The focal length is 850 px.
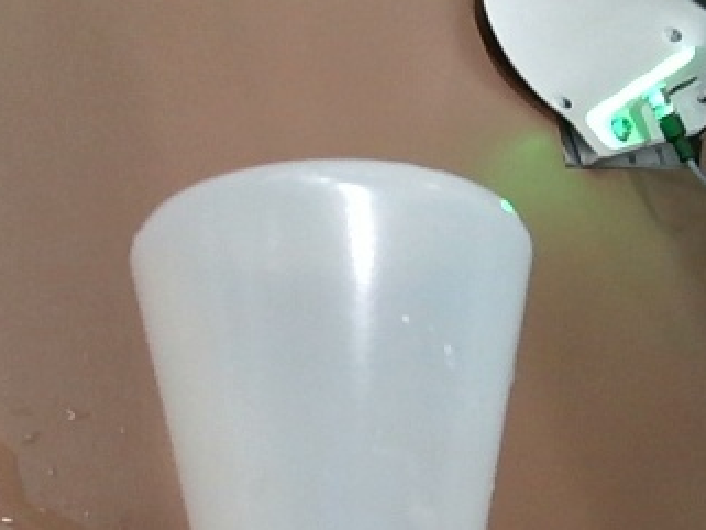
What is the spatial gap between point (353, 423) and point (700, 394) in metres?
0.483

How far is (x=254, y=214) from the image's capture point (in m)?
0.126

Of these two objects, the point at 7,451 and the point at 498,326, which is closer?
the point at 498,326

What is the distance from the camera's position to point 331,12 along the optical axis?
0.491 meters

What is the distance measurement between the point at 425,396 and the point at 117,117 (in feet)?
0.957

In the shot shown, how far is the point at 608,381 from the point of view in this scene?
19.53 inches

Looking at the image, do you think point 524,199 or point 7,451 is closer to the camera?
point 7,451

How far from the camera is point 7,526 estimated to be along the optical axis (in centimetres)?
29.0

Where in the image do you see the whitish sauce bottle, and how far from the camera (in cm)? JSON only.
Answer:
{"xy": [333, 473], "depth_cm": 12.4}

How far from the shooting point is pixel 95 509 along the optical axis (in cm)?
30.7

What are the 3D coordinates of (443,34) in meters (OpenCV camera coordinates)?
(0.057, -0.141, 0.541)

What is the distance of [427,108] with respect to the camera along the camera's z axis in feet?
1.653

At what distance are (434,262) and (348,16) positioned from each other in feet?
1.289

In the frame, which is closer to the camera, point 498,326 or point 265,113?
point 498,326

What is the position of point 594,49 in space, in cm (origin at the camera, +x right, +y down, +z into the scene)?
(14.6, -12.8, 51.9)

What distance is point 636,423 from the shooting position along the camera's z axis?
0.496 meters

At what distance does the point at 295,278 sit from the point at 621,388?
1.372 feet

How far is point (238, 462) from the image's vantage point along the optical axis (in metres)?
0.127
